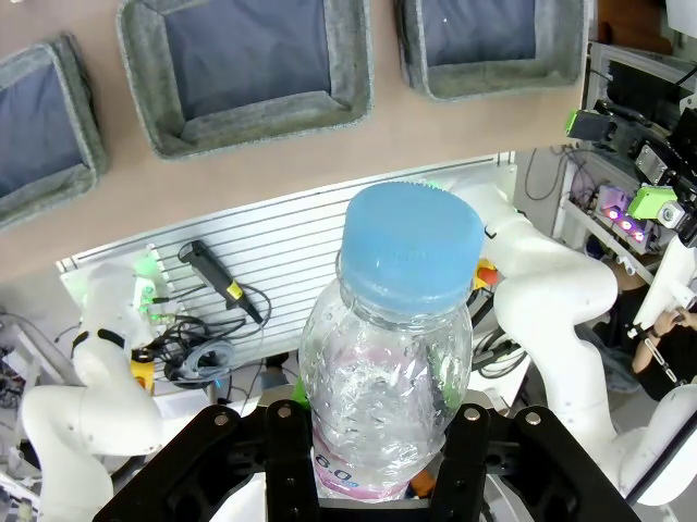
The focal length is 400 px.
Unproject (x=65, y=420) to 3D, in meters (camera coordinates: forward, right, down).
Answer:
(0.443, -0.423, 0.227)

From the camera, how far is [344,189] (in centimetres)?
78.2

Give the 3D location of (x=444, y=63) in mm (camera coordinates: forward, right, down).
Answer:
(524, 137, -302)

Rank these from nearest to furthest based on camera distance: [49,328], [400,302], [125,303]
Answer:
[400,302]
[125,303]
[49,328]

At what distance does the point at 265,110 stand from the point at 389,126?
0.19 metres

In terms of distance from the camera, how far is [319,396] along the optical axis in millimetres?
105

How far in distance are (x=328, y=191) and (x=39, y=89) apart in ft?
1.83

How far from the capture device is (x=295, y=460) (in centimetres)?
8.8

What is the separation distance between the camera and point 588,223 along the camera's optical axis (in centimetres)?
185.9

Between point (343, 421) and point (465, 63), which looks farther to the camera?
point (465, 63)

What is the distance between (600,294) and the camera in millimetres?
576

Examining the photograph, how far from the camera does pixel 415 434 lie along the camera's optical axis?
0.330ft

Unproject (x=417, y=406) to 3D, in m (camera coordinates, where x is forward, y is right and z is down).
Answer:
(0.097, 0.017, 0.036)

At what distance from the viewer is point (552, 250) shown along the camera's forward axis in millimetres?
647

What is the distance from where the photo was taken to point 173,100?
1.492 feet

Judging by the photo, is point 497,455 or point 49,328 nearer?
point 497,455

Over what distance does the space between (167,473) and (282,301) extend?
0.84m

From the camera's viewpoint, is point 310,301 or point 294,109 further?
point 310,301

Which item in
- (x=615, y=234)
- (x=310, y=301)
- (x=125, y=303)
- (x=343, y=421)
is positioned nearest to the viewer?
(x=343, y=421)

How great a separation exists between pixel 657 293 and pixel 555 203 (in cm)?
81.4

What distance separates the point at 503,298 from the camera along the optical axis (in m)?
0.60

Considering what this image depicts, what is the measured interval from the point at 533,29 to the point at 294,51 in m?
0.38

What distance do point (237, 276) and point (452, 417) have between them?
789 mm
